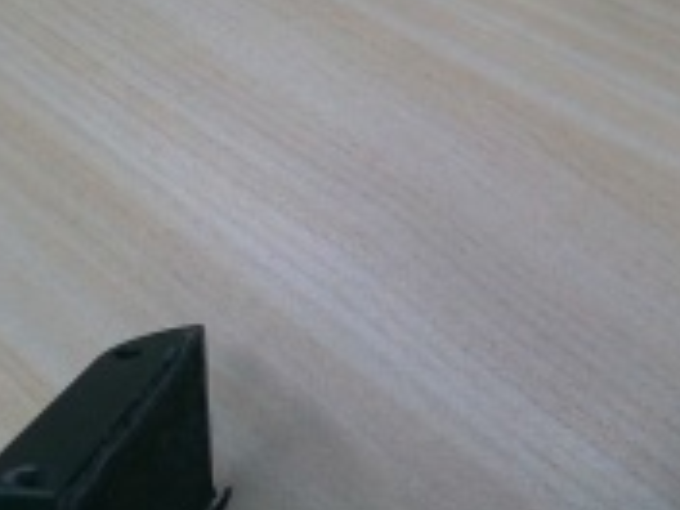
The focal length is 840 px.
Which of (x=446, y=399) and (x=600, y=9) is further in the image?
(x=600, y=9)

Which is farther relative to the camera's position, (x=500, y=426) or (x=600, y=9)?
(x=600, y=9)

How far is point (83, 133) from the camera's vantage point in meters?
0.141

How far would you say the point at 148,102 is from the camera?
0.144 meters

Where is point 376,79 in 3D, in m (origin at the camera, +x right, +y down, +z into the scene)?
(0.006, -0.029, 0.143)

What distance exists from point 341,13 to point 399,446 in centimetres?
8.1

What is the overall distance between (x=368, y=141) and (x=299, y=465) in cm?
5.4

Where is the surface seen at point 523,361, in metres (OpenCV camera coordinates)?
(0.025, 0.015, 0.113)

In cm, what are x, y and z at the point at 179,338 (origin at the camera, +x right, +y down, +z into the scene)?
(-1.6, 0.9, 8.7)

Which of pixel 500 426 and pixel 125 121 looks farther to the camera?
pixel 125 121

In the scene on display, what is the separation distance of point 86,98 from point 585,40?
8.5 cm

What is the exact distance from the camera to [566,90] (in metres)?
0.138

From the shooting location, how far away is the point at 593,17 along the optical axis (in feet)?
0.482

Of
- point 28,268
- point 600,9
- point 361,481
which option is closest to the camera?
point 361,481

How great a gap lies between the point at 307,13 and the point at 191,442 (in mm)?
92

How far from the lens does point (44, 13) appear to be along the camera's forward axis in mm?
157

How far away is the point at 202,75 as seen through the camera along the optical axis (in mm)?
146

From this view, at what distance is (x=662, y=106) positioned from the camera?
13.5cm

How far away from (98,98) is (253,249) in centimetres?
4.1

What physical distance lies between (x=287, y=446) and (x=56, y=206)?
54mm

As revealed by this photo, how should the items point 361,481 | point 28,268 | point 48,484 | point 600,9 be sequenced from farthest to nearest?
point 600,9 → point 28,268 → point 361,481 → point 48,484

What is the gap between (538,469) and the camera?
0.105m

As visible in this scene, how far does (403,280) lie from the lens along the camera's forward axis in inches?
4.79
